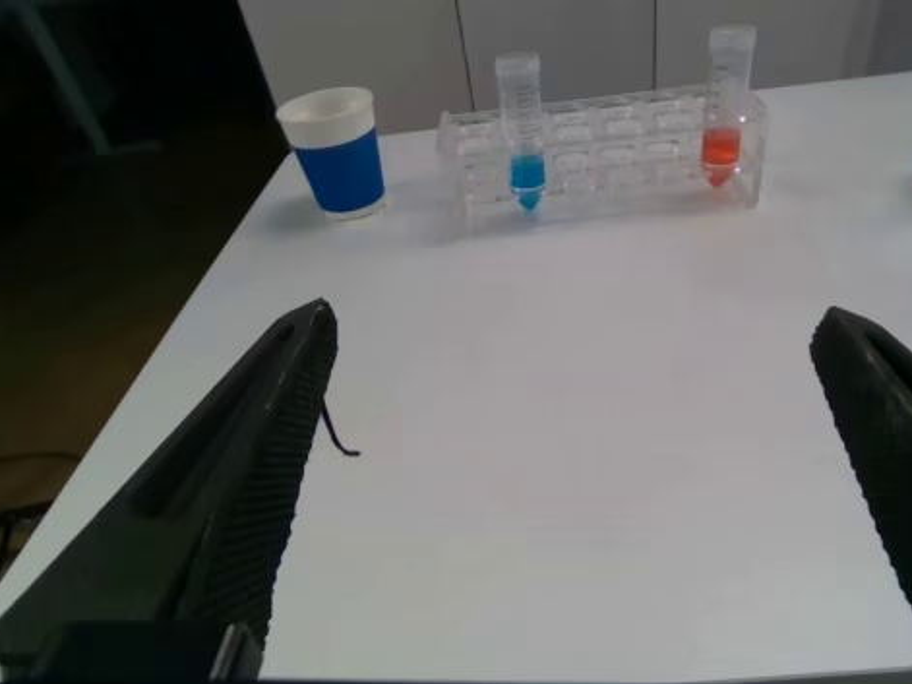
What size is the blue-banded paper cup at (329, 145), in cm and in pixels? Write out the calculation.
Actual size ≈ 11.0 cm
Edges: (323, 89), (339, 218)
Size in the image = sqrt((339 - 323)^2 + (218 - 89)^2) = 130 px
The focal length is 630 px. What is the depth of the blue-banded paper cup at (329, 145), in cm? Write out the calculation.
Distance = focal length * actual size / size in the image = 630 * 11.0 / 130 = 53.3 cm
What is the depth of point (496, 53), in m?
1.304
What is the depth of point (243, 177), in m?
2.620
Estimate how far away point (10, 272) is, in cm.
225.1
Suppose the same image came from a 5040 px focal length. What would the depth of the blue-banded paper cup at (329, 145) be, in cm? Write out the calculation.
Distance = focal length * actual size / size in the image = 5040 * 11.0 / 130 = 426.5 cm
